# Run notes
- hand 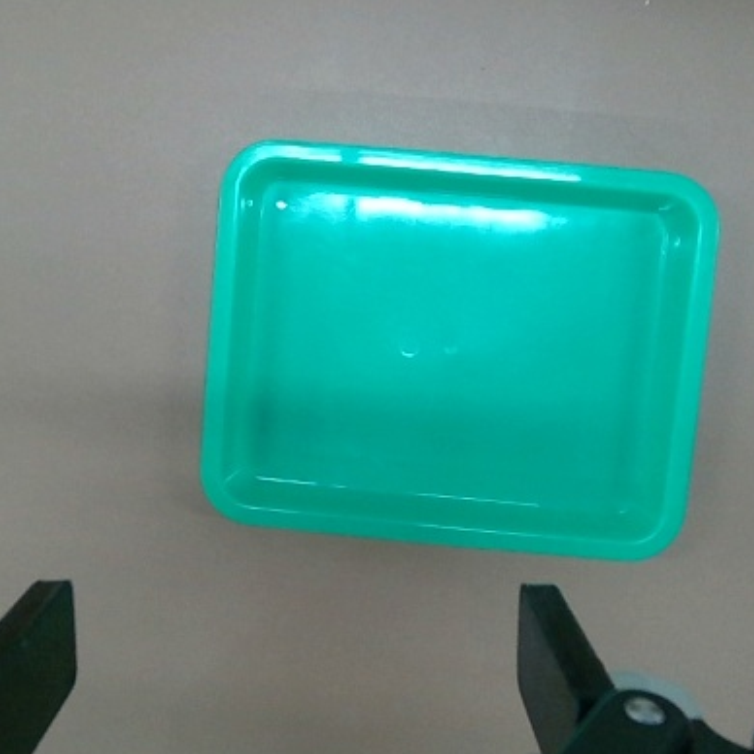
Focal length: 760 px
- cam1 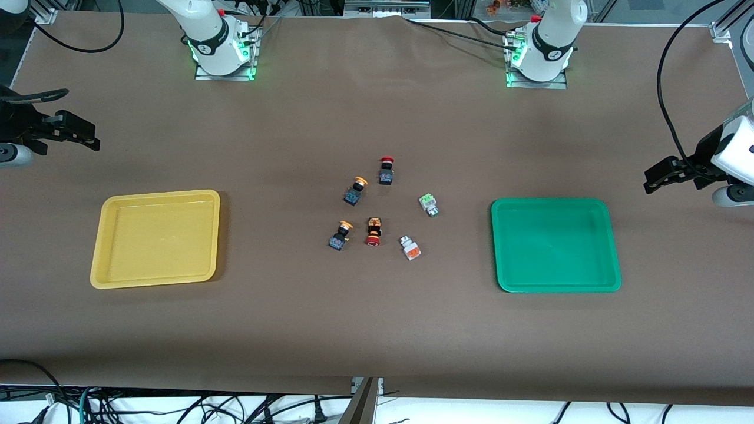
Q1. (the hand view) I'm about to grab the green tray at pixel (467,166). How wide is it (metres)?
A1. about 0.330 m

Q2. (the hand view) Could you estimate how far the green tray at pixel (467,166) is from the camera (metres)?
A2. about 0.501 m

